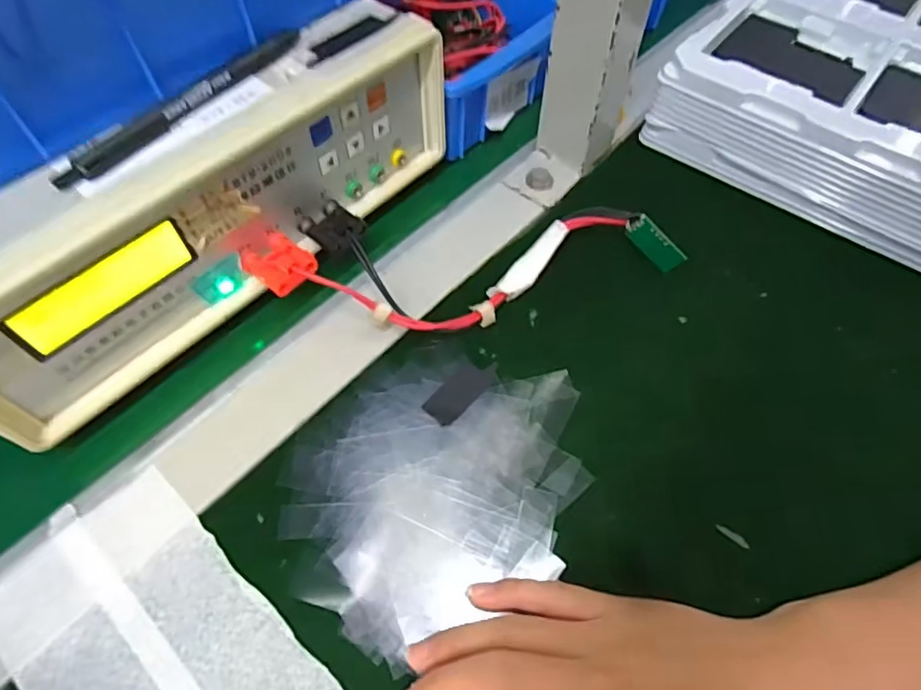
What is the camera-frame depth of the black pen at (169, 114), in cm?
26.0
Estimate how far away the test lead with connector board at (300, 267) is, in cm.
32.2
